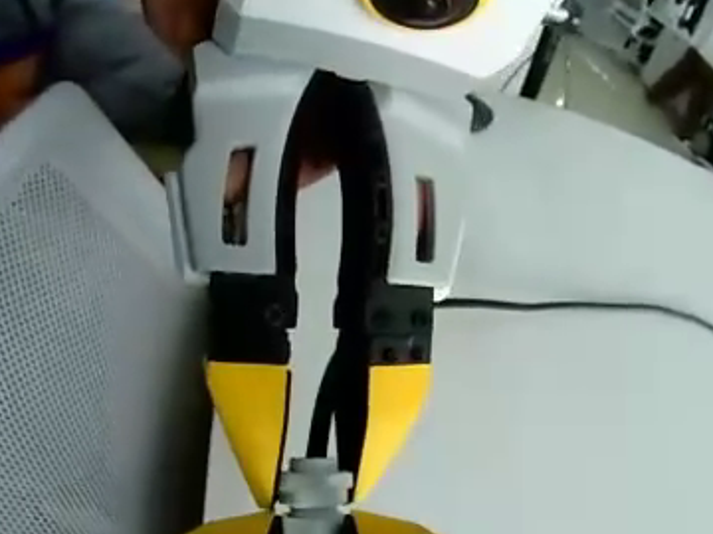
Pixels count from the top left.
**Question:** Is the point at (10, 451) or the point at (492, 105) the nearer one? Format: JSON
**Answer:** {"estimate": "point at (10, 451)"}

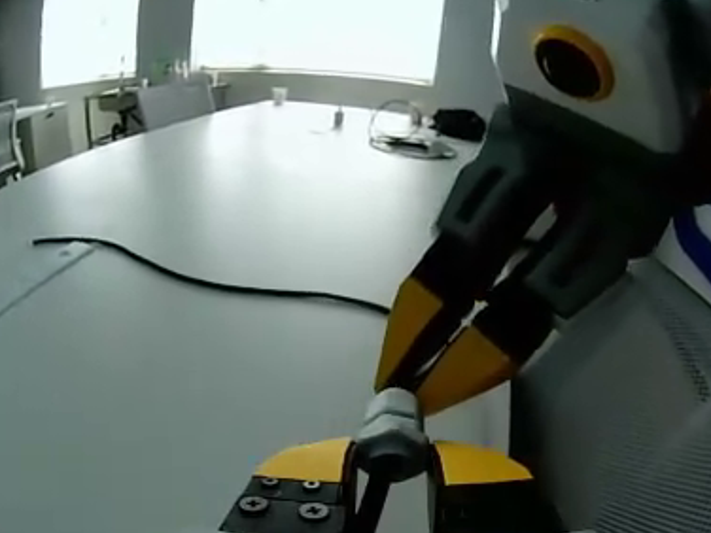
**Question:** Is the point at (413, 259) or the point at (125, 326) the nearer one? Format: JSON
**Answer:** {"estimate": "point at (125, 326)"}

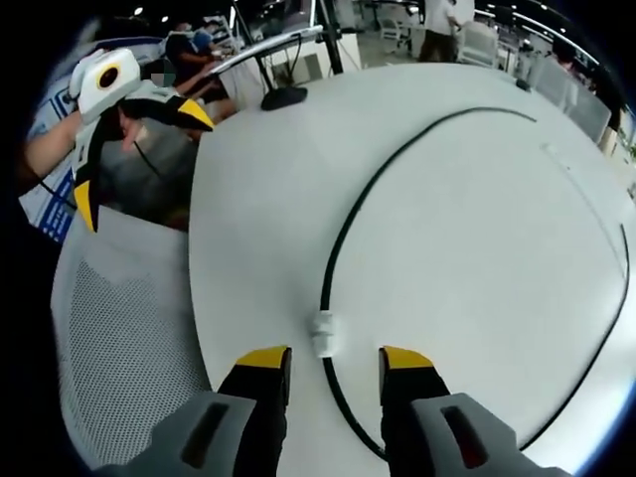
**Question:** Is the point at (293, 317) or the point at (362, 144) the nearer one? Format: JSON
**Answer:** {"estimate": "point at (293, 317)"}

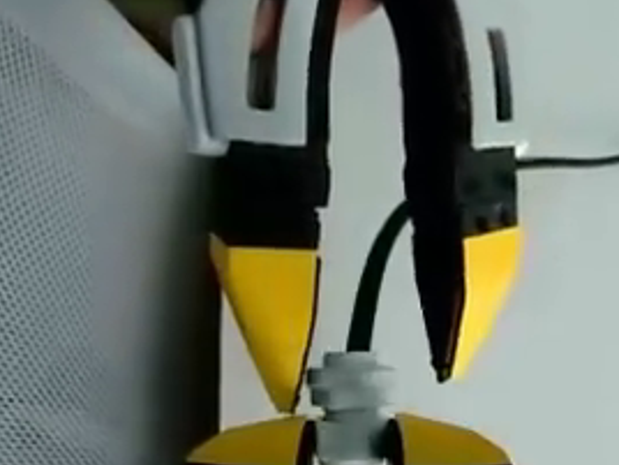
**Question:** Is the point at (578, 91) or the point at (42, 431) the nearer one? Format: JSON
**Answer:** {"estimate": "point at (42, 431)"}

